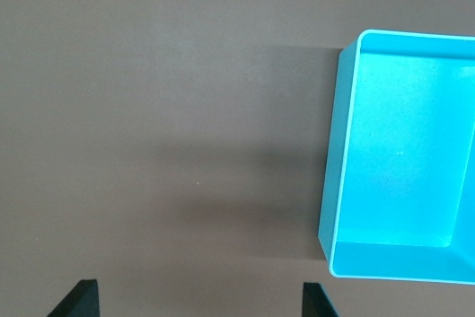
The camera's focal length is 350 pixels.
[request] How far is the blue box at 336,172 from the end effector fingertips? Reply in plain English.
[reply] From the fingertips, the distance to the blue box at 336,172 comes to 35.1cm.
